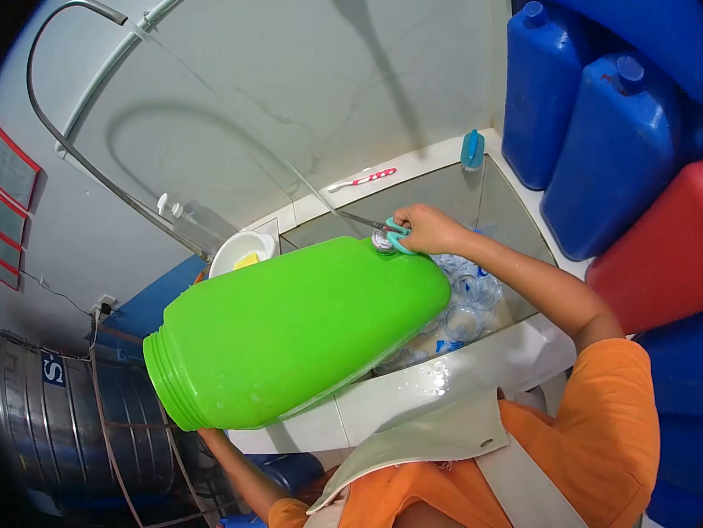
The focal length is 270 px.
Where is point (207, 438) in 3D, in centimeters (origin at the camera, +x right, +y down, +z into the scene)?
(-23.0, 26.6, 31.1)

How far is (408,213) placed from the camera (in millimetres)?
366

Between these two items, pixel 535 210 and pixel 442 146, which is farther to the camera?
pixel 442 146

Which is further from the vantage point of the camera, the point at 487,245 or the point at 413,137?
the point at 413,137

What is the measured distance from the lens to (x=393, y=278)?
344mm

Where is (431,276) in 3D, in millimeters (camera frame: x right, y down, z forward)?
(113, 17, 373)

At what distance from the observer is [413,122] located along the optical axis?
593 millimetres

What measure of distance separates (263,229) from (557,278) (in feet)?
2.30

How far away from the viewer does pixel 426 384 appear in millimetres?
451

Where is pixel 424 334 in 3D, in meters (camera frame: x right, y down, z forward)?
(0.246, 0.242, 0.876)

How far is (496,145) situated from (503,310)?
550 millimetres

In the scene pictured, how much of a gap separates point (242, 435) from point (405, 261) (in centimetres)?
58.6

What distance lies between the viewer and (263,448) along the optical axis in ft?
1.71

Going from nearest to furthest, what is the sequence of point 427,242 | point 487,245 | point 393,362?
point 487,245 → point 427,242 → point 393,362

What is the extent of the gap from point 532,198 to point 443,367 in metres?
0.42

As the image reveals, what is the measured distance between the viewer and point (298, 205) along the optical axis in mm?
721

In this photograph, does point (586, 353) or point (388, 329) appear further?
point (388, 329)

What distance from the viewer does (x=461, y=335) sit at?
2.694ft

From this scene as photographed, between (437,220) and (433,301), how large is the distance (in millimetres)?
117

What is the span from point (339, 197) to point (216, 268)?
374mm

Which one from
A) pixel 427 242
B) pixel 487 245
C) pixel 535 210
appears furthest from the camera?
pixel 535 210

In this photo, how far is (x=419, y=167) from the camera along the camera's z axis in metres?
0.64

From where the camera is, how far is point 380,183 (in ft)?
2.14
